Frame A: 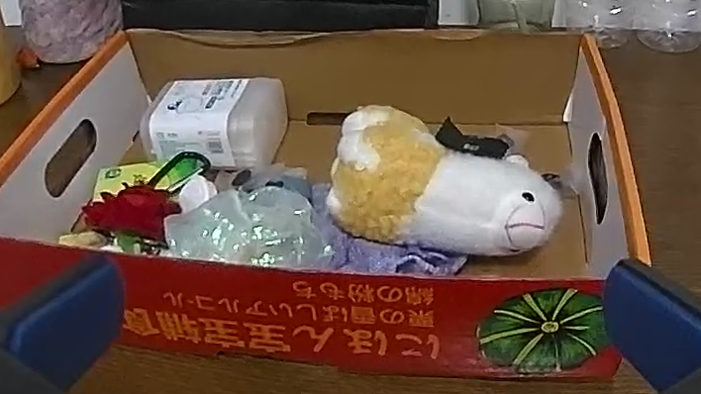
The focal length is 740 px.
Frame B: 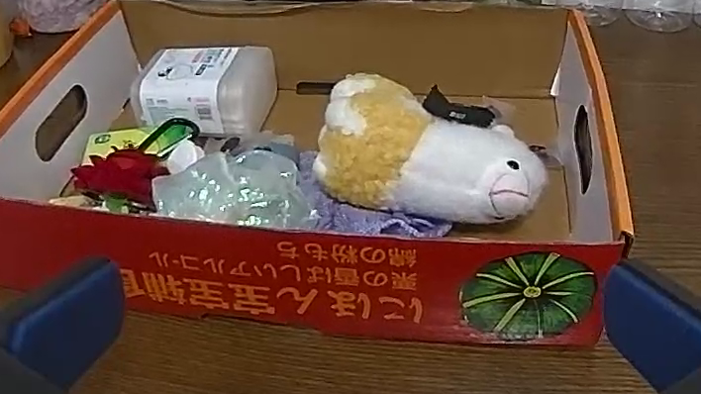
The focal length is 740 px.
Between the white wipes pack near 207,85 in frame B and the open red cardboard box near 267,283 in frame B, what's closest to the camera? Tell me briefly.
That would be the open red cardboard box.
